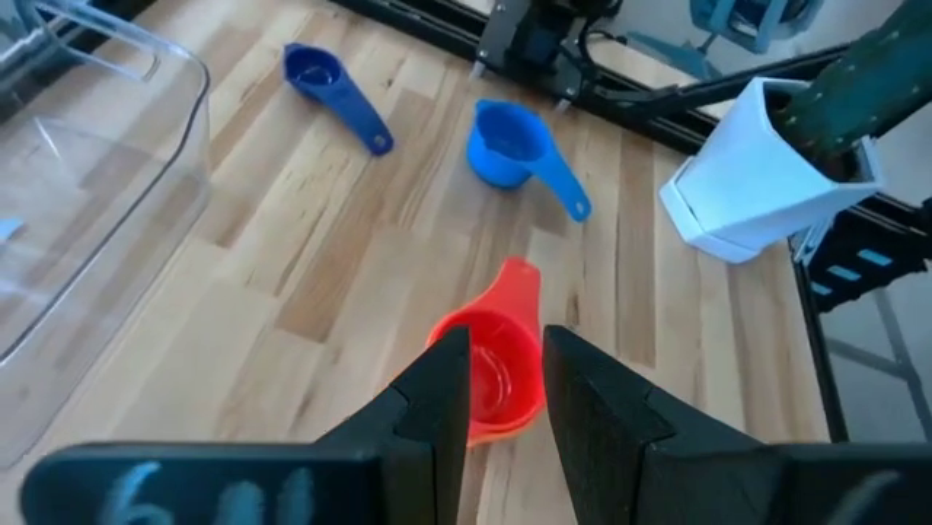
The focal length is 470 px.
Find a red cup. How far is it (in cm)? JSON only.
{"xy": [495, 371], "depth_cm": 34.5}
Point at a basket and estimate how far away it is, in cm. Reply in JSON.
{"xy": [88, 175], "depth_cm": 34.1}
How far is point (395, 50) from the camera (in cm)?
52.2
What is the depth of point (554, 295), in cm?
41.6
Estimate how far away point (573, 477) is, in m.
0.09
